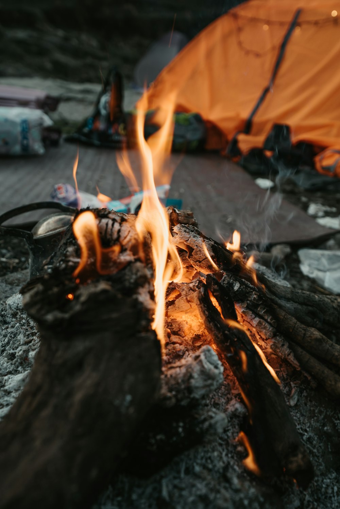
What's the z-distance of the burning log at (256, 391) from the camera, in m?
~0.45 m
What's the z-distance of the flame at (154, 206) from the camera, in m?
~0.60 m
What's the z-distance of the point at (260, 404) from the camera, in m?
~0.45 m
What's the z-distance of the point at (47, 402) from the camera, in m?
~0.37 m
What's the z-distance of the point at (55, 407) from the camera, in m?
~0.36 m
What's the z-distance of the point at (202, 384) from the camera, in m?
~0.42 m
